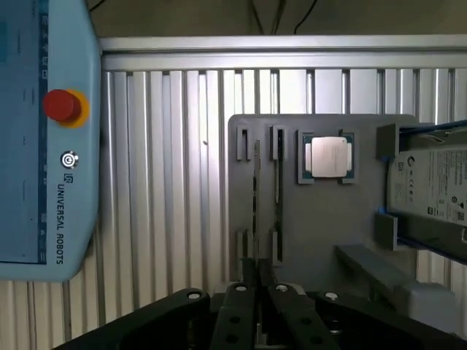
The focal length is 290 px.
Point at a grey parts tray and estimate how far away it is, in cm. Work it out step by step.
Position in the image: (322, 214)
Edge pixels: (229, 202), (384, 202)
Apparent size = 384 - 229 = 155 px
Actual size: about 17.0 cm
Distance from the camera = focal length * actual size / apparent size = 290 * 17.0 / 155 = 31.8 cm
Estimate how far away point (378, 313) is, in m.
0.088
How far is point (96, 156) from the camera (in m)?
0.281
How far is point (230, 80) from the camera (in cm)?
31.8
